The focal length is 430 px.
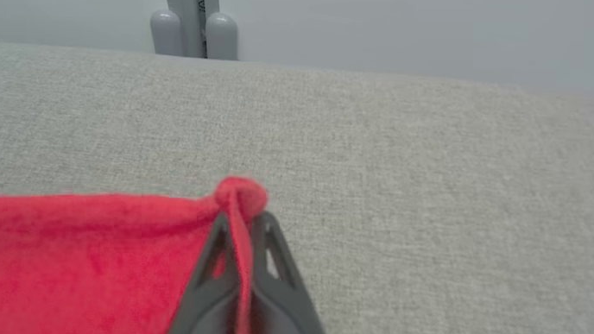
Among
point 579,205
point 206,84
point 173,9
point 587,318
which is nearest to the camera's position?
point 587,318

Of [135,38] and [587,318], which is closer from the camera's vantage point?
[587,318]

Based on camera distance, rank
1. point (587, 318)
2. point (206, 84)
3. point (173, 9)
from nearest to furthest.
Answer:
point (587, 318), point (206, 84), point (173, 9)

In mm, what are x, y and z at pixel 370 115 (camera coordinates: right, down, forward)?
(38, -27, 231)

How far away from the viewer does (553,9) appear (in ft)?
1.578

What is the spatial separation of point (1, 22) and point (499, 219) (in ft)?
2.066

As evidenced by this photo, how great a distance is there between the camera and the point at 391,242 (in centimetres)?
16.9

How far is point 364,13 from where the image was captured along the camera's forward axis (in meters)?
0.502

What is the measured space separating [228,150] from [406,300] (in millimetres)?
101

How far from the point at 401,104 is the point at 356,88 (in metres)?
0.027

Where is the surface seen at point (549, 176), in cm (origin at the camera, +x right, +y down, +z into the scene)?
(11.7, 0.5, 20.8)

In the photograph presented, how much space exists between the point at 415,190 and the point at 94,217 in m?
0.134

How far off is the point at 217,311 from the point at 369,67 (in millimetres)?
514

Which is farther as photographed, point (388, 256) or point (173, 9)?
point (173, 9)

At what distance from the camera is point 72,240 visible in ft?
0.491

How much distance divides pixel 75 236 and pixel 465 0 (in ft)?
1.540

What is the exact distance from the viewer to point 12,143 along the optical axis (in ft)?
0.612

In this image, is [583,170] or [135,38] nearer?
[583,170]

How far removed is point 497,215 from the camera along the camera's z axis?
186 millimetres

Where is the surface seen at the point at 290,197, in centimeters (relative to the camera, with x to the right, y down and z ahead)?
(-0.3, 1.3, 18.0)

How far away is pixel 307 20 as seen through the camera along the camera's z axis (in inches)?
20.24

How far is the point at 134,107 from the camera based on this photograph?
8.51 inches

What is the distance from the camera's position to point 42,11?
0.520 m
